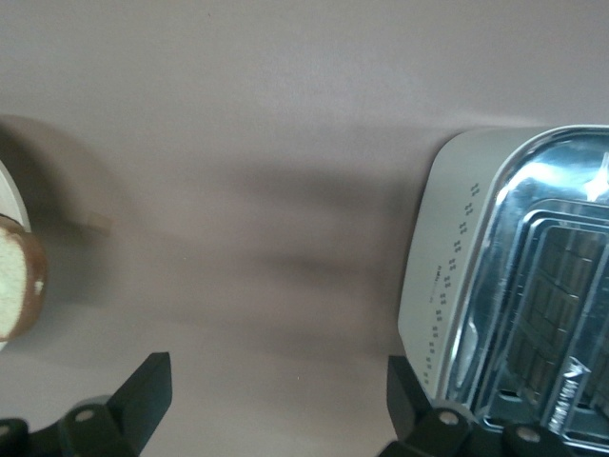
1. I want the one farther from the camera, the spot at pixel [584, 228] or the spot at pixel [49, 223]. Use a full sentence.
Of the pair the spot at pixel [584, 228] and the spot at pixel [49, 223], the one farther out is the spot at pixel [49, 223].
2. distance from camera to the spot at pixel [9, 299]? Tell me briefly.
The spot at pixel [9, 299] sits 336 mm from the camera.
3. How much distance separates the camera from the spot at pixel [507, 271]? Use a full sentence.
The estimated depth of the spot at pixel [507, 271] from the camera is 217 mm.
